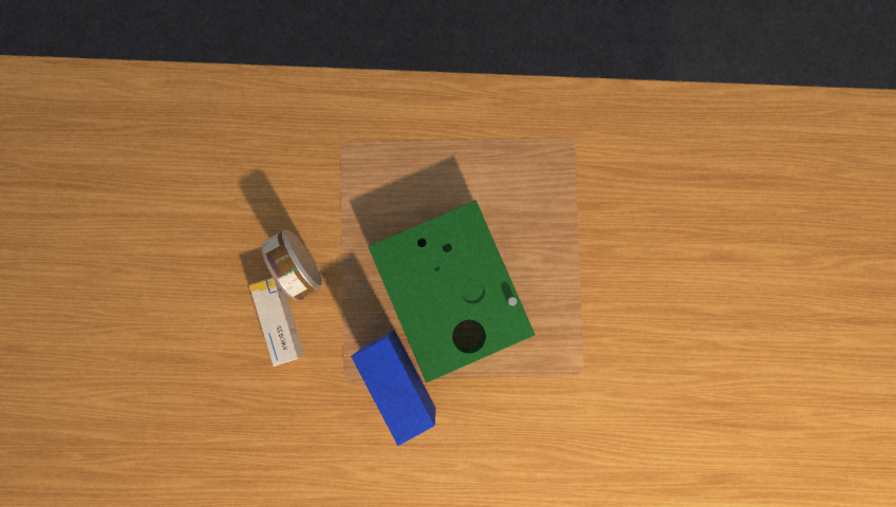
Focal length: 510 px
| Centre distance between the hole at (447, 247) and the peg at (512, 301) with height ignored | 10.2 centimetres |
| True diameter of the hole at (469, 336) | 4.1 centimetres |
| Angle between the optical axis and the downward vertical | 3 degrees |
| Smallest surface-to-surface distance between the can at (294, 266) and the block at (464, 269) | 7.3 centimetres |
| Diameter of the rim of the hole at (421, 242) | 1.2 centimetres |
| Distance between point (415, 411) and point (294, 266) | 21.7 centimetres |
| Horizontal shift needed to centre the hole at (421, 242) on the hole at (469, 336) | 12.8 centimetres |
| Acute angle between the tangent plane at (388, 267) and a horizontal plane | 0 degrees |
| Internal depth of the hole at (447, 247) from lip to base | 0.7 centimetres |
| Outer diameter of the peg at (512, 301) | 1.0 centimetres |
